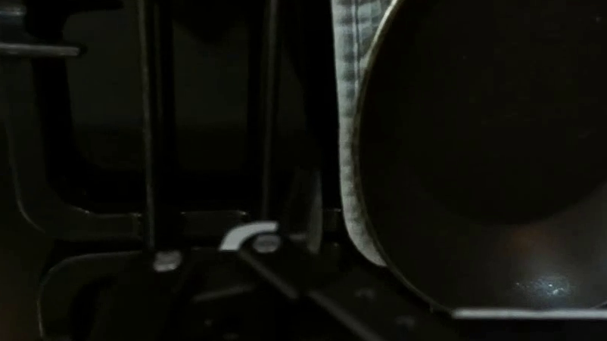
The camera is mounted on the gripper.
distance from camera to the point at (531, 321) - 93 mm
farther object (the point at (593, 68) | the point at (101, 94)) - the point at (101, 94)
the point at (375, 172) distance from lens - 239 mm
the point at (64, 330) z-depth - 318 mm
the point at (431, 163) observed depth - 257 mm
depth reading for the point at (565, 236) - 274 mm
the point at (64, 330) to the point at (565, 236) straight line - 268 mm
